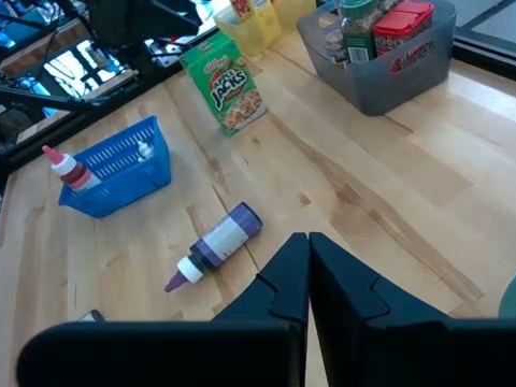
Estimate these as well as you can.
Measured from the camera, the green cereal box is 17.8 inches away.
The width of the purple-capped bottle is 1.4 inches.
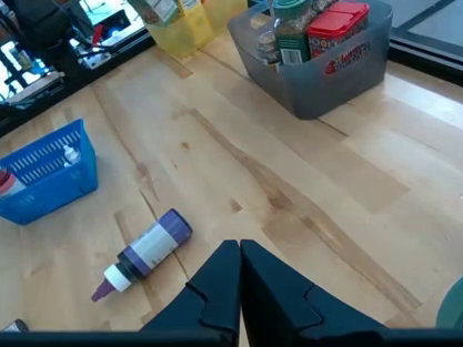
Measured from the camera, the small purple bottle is 14.2 inches away.
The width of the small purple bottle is 1.4 inches.
